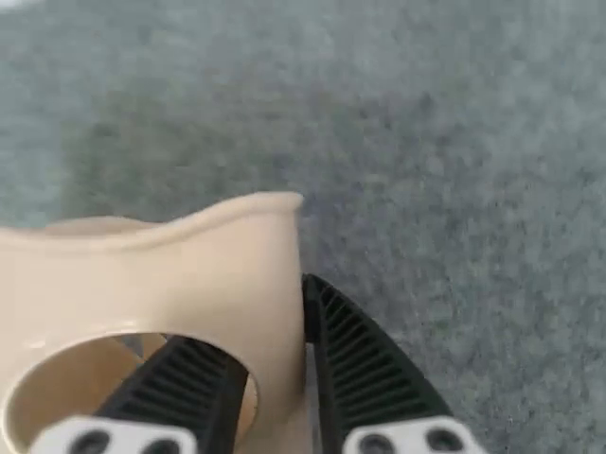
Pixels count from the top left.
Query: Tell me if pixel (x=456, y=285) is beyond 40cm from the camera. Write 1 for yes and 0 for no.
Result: 0
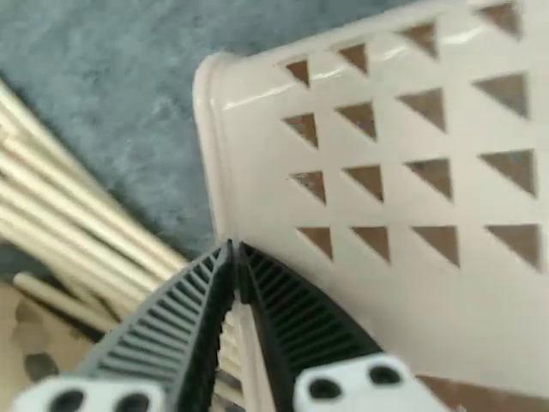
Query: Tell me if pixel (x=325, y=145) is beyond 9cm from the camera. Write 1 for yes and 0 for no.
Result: 1
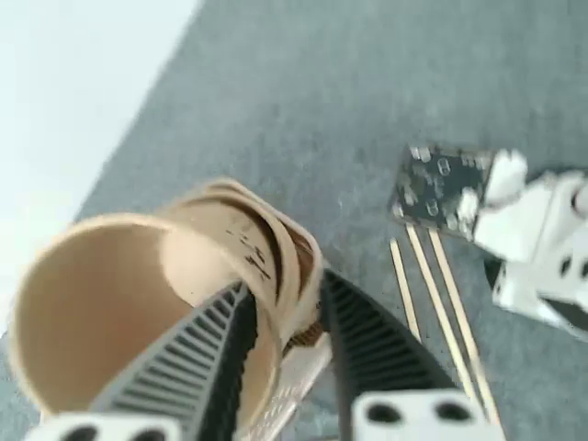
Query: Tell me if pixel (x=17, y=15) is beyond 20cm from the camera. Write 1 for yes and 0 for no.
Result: 1
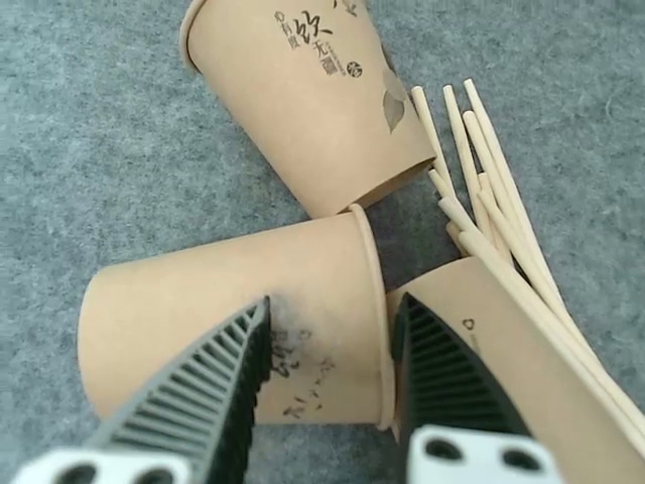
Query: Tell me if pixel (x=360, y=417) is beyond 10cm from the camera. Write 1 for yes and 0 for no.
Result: 1
